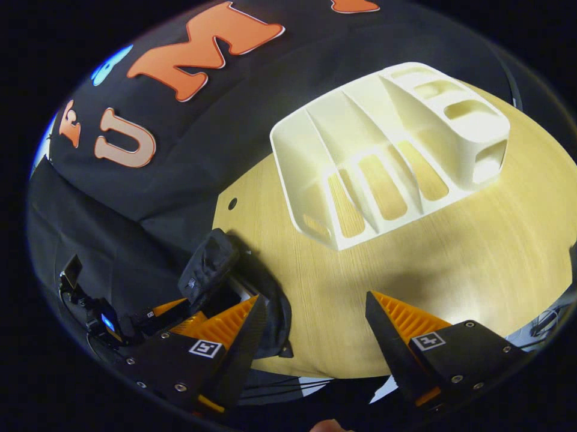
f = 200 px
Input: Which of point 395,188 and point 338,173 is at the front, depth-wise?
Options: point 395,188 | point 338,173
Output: point 395,188
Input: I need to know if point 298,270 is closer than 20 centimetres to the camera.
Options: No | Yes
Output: No
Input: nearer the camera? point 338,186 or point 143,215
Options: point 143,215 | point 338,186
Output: point 338,186
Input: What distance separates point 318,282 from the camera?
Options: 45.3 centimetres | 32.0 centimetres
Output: 32.0 centimetres
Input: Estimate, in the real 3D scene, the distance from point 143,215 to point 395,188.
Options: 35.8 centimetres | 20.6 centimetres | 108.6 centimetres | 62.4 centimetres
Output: 108.6 centimetres
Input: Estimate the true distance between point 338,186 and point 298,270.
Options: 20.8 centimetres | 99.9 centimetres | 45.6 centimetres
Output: 20.8 centimetres
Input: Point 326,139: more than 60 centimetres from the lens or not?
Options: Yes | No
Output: No
